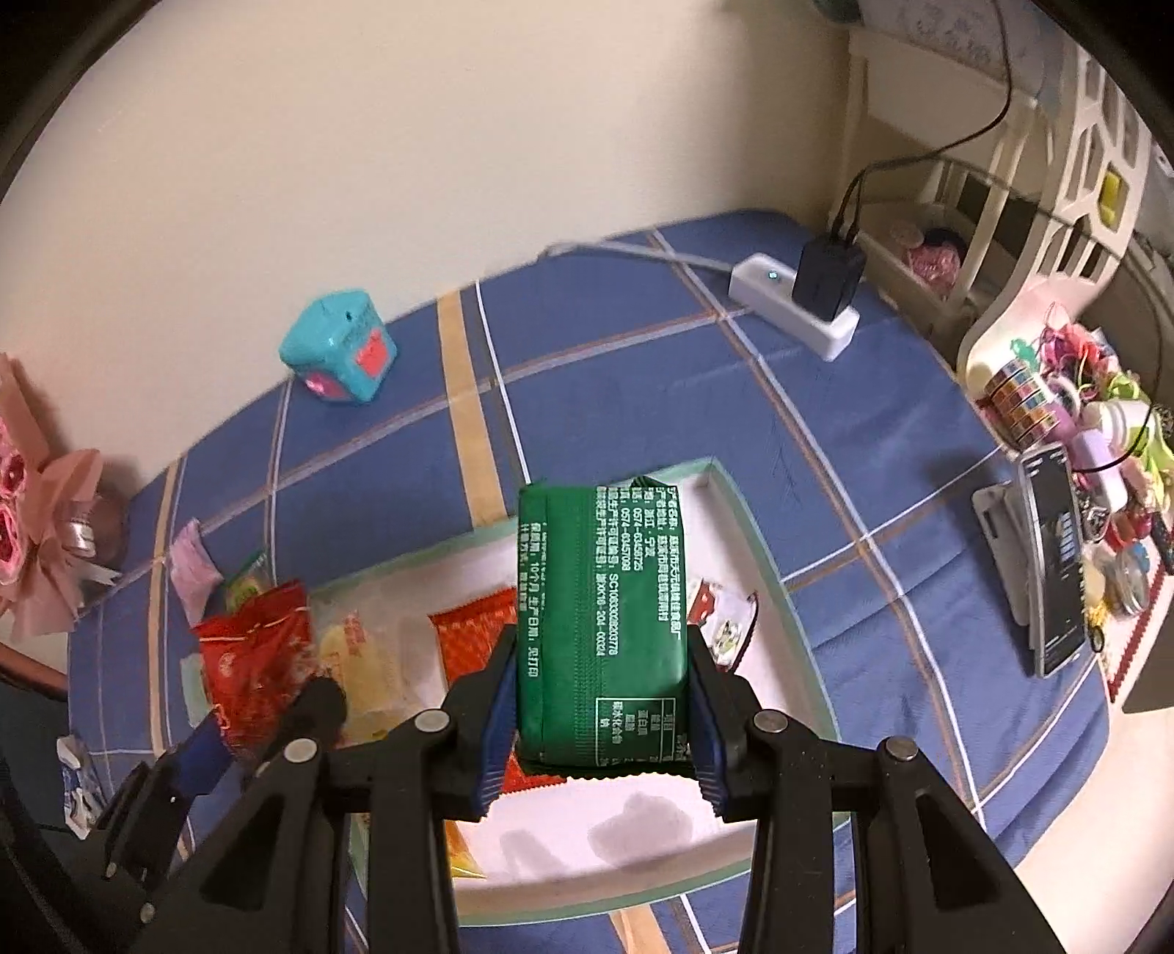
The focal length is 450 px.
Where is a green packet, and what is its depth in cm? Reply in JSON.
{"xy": [602, 624], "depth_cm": 10.0}
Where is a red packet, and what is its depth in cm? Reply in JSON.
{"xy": [473, 638], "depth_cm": 25.7}
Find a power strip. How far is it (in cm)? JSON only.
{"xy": [795, 309], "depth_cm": 32.0}
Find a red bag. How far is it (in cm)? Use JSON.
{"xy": [253, 668], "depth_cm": 10.6}
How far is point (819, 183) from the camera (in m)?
0.411
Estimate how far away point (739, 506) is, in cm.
25.5
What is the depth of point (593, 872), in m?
0.203
